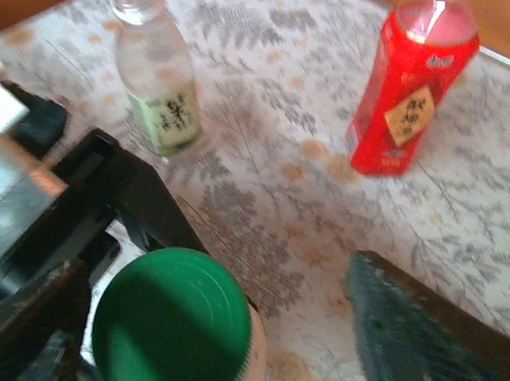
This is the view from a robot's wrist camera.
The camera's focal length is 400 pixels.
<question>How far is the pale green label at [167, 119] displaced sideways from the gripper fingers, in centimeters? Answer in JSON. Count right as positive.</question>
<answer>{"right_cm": -4.3}</answer>
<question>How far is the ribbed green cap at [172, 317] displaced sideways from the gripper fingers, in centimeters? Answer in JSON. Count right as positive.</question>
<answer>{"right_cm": -1.1}</answer>
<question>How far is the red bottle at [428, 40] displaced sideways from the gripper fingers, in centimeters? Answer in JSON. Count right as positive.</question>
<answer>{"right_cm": 14.9}</answer>
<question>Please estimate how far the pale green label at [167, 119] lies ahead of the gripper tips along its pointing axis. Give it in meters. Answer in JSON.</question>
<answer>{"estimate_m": 0.262}</answer>
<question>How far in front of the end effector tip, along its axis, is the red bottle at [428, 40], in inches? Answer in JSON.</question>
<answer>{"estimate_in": 8.1}</answer>
